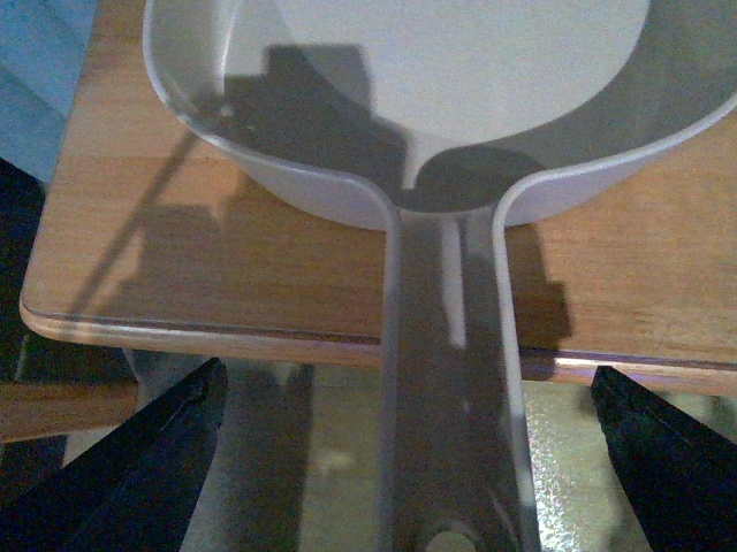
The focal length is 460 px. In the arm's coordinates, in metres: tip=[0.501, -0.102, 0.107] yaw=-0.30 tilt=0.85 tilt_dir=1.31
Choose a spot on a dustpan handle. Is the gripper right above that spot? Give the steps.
Dustpan handle: at (449, 344)
Spot straight below the gripper: (408, 378)
Gap right in the picture ≈ 0.011 m
Gap up in the picture ≈ 0.010 m
Picture right, in the arm's axes = (cos(yaw), sin(yaw)) = (cos(-0.30), sin(-0.30)) = (0.955, -0.296)
Picture up, in the arm's axes = (-sin(yaw), cos(yaw)) = (0.296, 0.955)
Move = gap right × picture right + gap up × picture up = 0.011 × (0.955, -0.296) + 0.010 × (0.296, 0.955) = (0.013, 0.006) m
Target = tip + move = (0.501, -0.102) + (0.013, 0.006) = (0.514, -0.096) m
Length of the move = √(0.013² + 0.006²) = 0.014 m
Lined up (within 0.02 m)? 0.014 < 0.02, so yes
